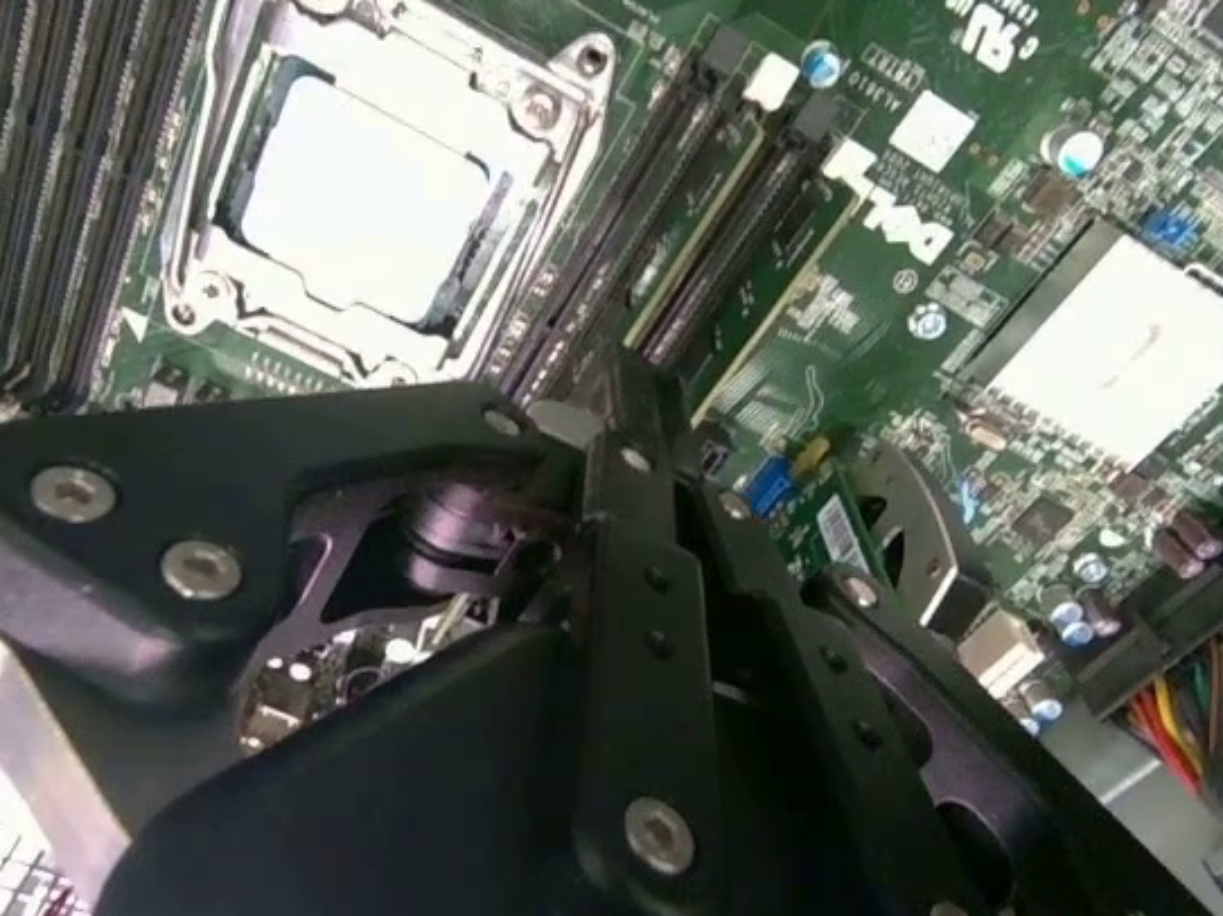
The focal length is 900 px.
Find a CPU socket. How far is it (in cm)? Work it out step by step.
Position in the image: (382, 170)
Edges: (318, 368), (431, 4)
Span in the image = √((431 − 318)² + (368 − 4)²) = 381 px
Physical span ≈ 8.2 cm
Distance = focal length × physical span / span in the image = 900 × 8.2 / 381 = 19.4 cm
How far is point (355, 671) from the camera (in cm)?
26.1
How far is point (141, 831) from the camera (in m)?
0.06
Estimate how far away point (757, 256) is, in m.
0.18
